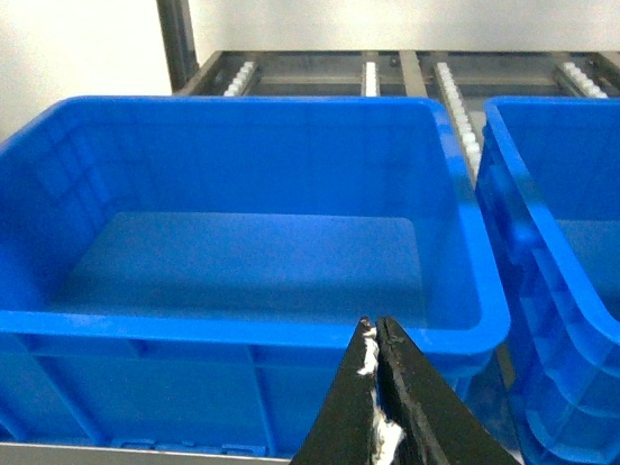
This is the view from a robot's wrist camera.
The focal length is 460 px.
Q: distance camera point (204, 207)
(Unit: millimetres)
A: Approximately 587 millimetres.
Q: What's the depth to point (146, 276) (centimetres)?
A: 51.7 centimetres from the camera.
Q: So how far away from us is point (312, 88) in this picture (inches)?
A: 42.9 inches.
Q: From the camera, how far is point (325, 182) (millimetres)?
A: It's roughly 542 millimetres from the lens.
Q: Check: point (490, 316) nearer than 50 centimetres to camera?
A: Yes
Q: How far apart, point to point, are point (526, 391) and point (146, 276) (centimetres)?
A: Just about 40.0 centimetres.
